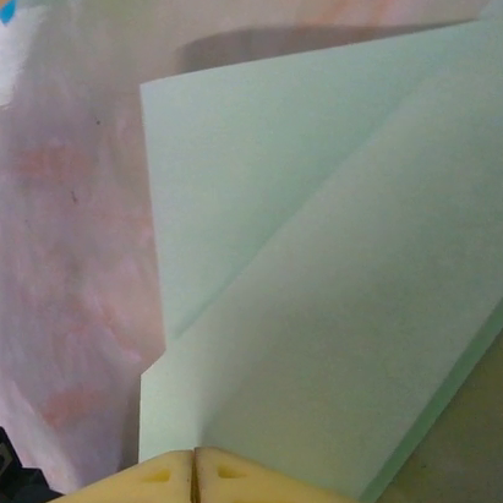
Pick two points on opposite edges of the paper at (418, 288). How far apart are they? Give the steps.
Actual span ~ 3.3 cm
Opposite edges: (317, 191), (483, 350)
Apparent span = sqrt((483 - 317)**2 + (350 - 191)**2) = 230 px
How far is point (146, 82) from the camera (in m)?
0.112
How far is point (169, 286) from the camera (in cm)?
11.8
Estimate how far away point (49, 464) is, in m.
0.246
